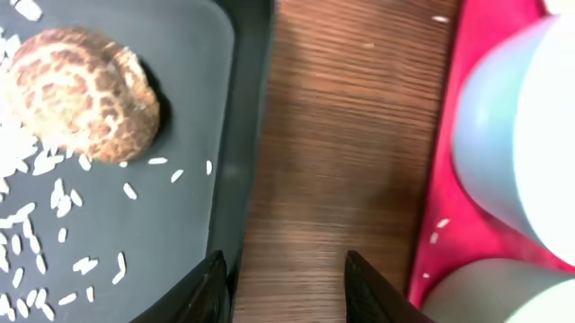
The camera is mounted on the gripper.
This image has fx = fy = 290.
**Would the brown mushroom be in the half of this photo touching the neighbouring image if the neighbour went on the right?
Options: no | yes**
no

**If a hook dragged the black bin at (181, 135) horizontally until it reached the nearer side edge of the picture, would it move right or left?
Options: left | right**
left

